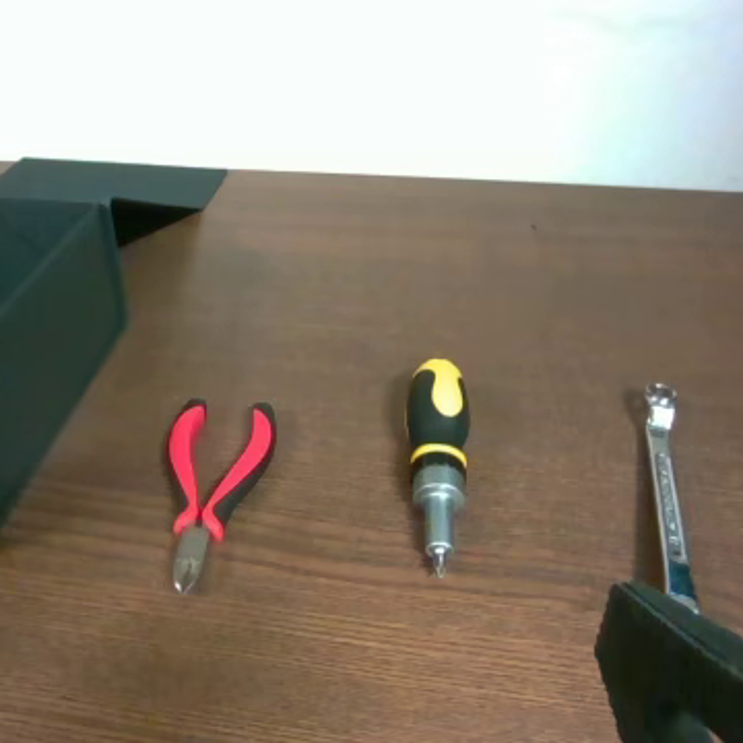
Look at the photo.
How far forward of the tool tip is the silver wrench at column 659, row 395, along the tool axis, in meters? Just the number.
0.242
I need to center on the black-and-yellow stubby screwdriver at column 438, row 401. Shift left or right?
right
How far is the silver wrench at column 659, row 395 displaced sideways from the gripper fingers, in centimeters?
right: 20.0
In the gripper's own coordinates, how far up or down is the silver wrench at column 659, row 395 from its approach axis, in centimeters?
down: 8.6
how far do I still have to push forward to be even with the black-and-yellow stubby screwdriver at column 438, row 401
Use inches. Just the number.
8.3
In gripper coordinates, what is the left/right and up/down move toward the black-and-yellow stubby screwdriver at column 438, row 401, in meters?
right: 0.076, then down: 0.074
